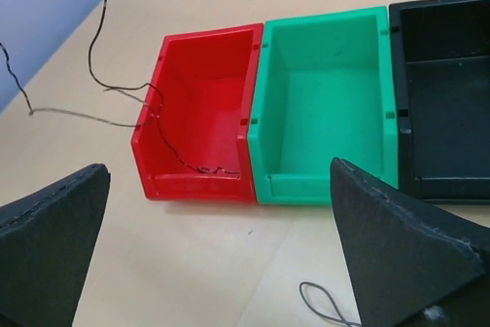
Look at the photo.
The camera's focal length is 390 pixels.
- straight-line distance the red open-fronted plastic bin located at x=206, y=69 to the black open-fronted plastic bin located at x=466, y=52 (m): 0.277
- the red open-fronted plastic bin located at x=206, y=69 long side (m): 0.180
